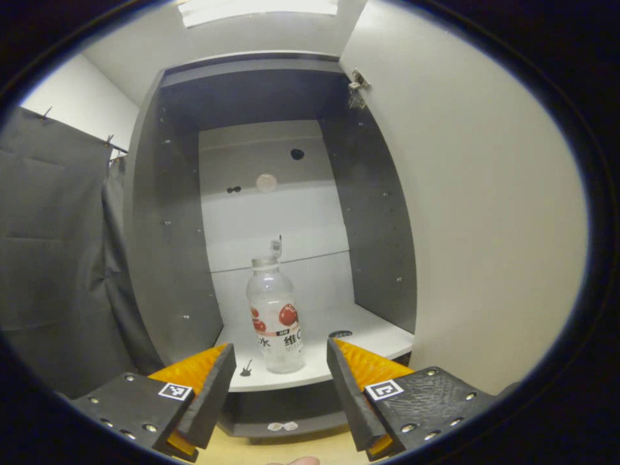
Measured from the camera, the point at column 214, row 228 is 45.9 cm away.
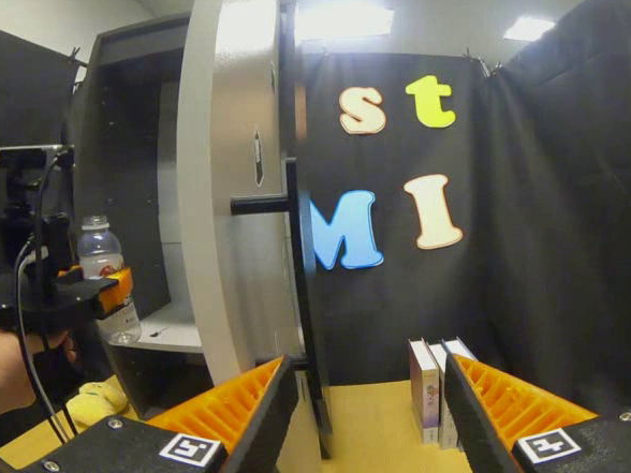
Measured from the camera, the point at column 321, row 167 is 91.1 cm away.
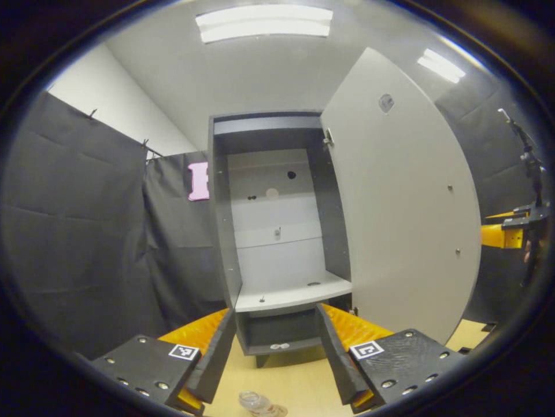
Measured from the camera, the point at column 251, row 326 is 58.3 cm away.
